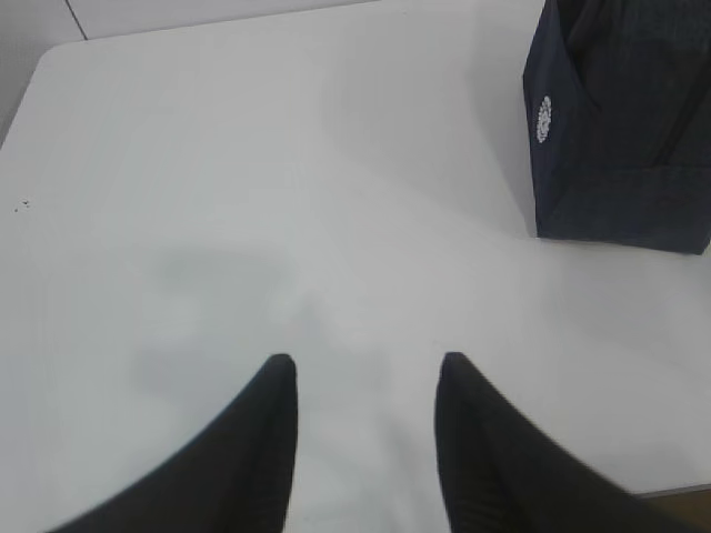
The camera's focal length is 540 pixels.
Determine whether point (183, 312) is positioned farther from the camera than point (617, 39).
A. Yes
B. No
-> A
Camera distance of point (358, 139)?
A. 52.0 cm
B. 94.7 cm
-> A
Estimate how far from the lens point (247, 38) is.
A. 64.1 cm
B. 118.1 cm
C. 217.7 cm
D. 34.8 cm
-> A
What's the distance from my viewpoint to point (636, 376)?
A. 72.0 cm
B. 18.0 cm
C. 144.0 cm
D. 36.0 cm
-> D
